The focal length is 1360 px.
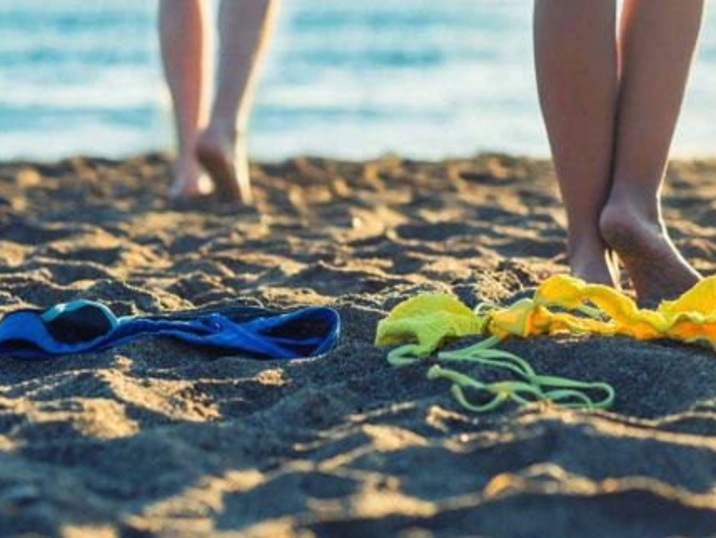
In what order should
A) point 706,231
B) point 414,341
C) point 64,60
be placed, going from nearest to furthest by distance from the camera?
point 414,341 < point 706,231 < point 64,60

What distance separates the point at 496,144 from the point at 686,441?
7421mm

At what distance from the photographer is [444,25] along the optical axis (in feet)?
83.0

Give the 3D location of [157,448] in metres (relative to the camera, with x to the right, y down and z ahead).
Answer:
(-0.31, 0.28, 2.15)

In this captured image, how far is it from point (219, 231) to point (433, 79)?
10.8 m

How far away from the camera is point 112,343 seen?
2.96m

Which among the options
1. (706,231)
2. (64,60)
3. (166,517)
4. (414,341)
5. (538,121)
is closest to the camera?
(166,517)

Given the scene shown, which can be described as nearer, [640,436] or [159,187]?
[640,436]

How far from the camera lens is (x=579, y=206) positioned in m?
3.32

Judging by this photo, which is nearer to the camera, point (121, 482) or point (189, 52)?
point (121, 482)

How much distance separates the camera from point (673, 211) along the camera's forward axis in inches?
208

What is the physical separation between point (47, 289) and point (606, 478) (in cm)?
222

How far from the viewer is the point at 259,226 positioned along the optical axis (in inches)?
199

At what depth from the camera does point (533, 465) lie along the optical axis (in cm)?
205

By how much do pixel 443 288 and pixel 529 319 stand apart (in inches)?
31.2

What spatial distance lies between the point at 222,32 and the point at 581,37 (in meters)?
2.27

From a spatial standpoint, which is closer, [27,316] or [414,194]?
[27,316]

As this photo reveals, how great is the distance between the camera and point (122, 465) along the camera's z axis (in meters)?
2.12

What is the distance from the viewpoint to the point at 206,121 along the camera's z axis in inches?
219

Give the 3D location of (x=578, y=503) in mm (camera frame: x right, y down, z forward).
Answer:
(303, 323, 1863)

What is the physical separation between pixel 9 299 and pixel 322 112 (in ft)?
27.5

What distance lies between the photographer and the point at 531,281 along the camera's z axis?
366cm

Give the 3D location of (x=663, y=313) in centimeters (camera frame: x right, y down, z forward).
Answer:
(65, 9, 286)
